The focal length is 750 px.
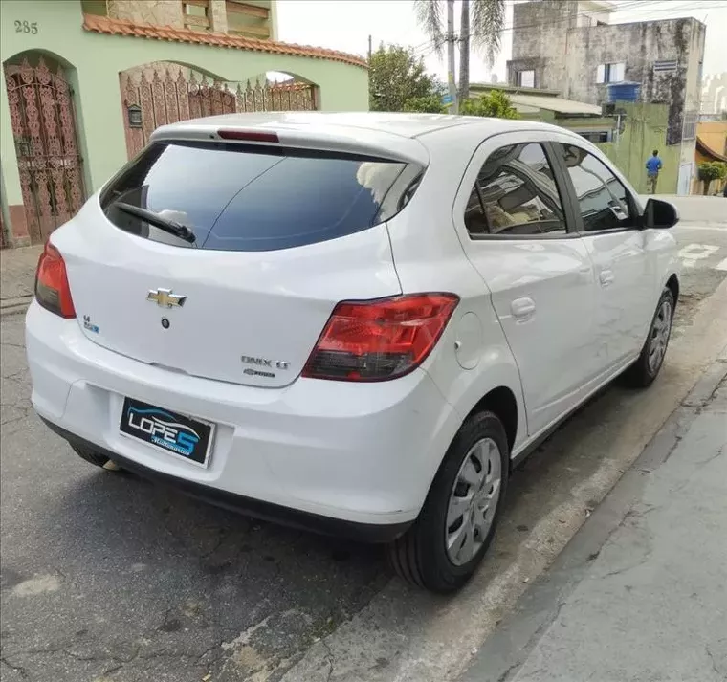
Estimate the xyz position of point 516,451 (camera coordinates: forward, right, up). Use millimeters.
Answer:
(3012, 613, -442)

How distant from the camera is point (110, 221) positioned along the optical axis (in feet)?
9.13

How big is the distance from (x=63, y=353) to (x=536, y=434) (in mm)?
1913

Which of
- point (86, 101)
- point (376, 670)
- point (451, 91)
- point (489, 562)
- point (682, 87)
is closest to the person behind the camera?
point (376, 670)

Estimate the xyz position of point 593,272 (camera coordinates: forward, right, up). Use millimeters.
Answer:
(3457, 1060, 317)

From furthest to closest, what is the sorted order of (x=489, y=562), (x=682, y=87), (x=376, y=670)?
(x=682, y=87) → (x=489, y=562) → (x=376, y=670)

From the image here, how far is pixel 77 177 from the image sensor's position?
1084 centimetres

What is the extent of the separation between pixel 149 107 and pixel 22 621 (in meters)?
10.2

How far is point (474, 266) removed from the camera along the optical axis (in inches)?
102

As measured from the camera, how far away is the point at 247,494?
2381mm

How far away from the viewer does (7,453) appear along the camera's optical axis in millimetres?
3930

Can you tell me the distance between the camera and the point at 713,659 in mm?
2354

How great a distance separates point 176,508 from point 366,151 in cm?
179

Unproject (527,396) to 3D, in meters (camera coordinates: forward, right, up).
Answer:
(2.96, 0.65, -0.22)

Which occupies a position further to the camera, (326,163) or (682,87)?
(682,87)

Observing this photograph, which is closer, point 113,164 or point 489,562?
point 489,562

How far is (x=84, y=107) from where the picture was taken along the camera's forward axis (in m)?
10.5

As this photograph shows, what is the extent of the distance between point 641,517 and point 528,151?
165 cm

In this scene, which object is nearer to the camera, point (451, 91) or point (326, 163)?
point (326, 163)

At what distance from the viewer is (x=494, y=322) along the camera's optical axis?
2.63 metres

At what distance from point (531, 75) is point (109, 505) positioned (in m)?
41.1

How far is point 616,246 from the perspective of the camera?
3.78m

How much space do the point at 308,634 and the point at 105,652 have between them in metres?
0.67
